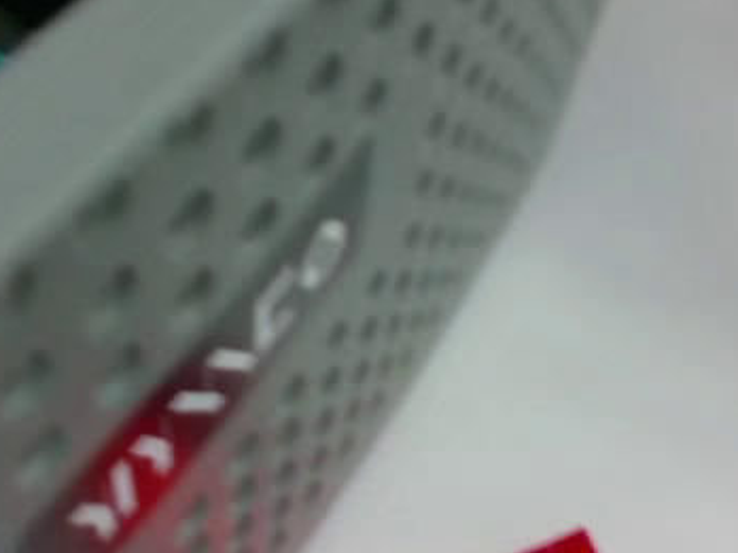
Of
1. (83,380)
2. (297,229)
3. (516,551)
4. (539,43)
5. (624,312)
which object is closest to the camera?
(83,380)

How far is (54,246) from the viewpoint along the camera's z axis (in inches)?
3.36

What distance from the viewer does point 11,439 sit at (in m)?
0.10

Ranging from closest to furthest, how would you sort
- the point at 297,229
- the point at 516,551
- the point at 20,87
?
the point at 20,87 → the point at 297,229 → the point at 516,551

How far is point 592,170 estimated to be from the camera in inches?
11.66

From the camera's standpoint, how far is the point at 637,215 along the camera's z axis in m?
0.29

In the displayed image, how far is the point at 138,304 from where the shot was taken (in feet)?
0.34

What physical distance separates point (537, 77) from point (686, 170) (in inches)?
3.74

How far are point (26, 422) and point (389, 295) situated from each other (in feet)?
0.29

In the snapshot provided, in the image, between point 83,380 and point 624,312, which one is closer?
point 83,380

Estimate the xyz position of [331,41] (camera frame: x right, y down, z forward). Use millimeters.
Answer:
(-3, -20, 113)

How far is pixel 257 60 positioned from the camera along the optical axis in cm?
10.0

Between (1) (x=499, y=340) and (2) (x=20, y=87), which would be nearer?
(2) (x=20, y=87)

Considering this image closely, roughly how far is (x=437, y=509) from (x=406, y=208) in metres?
0.09

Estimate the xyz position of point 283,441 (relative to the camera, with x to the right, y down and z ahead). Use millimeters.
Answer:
(-11, 21, 164)

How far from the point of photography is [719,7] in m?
0.34

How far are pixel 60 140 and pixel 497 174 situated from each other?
0.490 ft

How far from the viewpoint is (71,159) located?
0.07 m

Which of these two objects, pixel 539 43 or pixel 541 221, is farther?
pixel 541 221

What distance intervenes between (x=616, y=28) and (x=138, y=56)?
0.26 metres

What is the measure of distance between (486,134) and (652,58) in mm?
142

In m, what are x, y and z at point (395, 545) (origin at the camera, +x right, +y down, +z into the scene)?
(0.005, 0.049, 0.233)

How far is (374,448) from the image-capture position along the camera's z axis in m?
0.24
